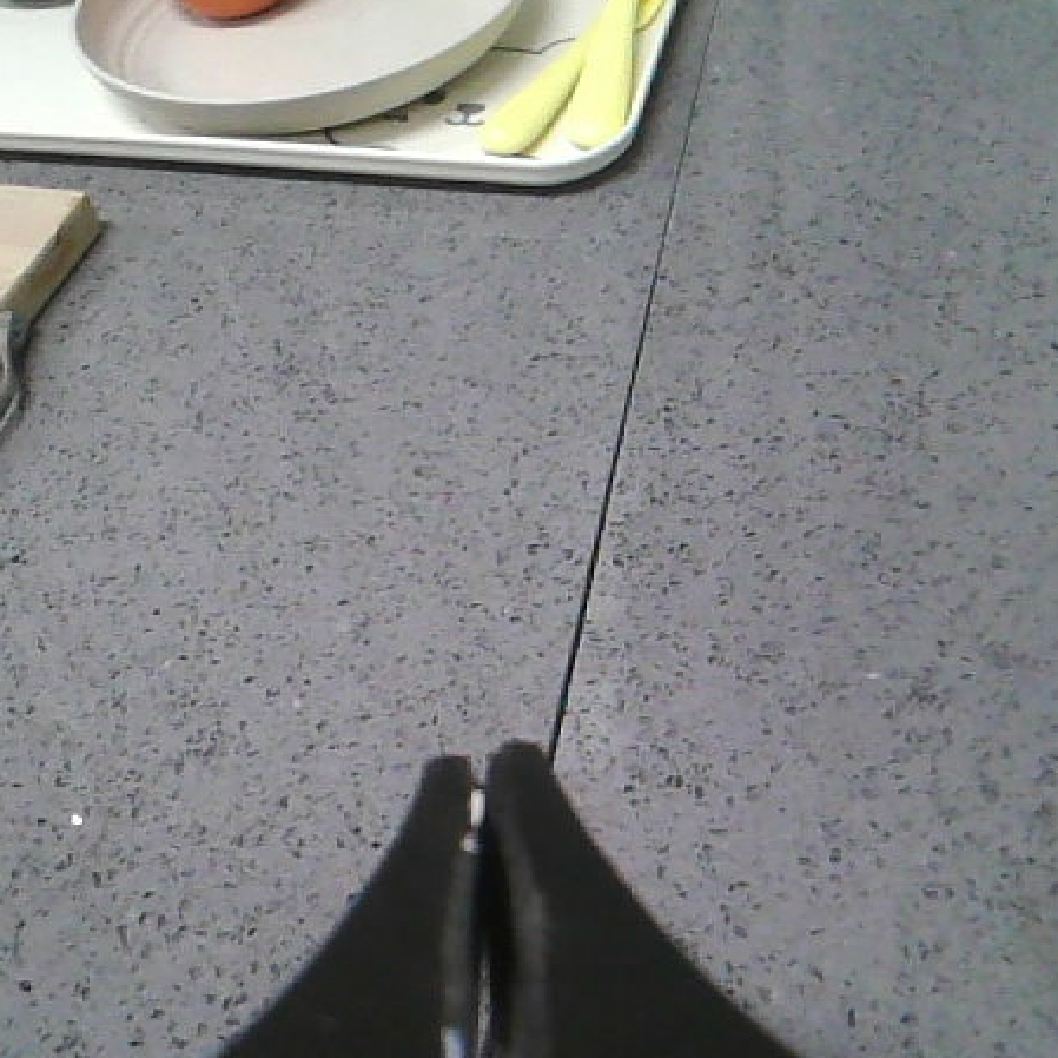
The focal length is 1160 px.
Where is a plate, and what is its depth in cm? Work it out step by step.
Pixel: (340, 53)
Endpoints: (83, 58), (477, 58)
Size in pixels = 477 - 83 = 394 px
Physical size: about 16.7 cm
Depth = focal length * physical size / size in pixels = 1160 * 16.7 / 394 = 49.2 cm
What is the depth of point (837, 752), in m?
0.273
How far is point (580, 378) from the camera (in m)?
0.364
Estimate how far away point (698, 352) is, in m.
0.366
